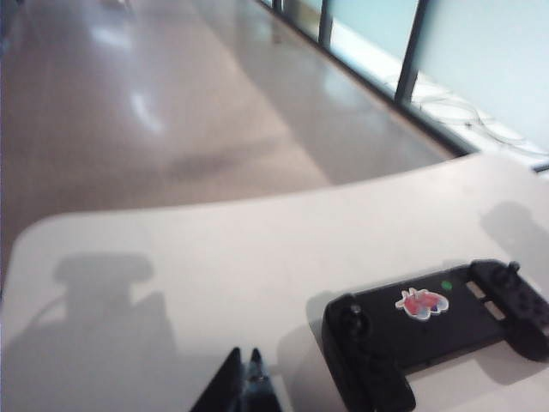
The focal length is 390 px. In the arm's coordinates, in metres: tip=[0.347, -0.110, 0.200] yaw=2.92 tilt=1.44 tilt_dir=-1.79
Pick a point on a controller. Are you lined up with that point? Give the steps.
Controller: at (437, 330)
Where the gripper would land if lowered straight down: below the image
Error right in the image ≈ 0.148 m
Error up in the image ≈ 0.163 m
Image right, in the arm's axes = (cos(yaw), sin(yaw)) = (cos(2.92), sin(2.92)) = (-0.976, 0.220)
Image up, in the arm's axes = (-sin(yaw), cos(yaw)) = (-0.220, -0.976)
Move = error right × image right + error up × image up = 0.148 × (-0.976, 0.220) + 0.163 × (-0.220, -0.976) = (-0.180, -0.127) m
Target = tip + move = (0.347, -0.110) + (-0.180, -0.127) = (0.167, -0.237) m
Distance to move = √((-0.180)² + (-0.127)²) = 0.220 m
Lined up (within 0.02 m)? 0.220 ≥ 0.02, so no
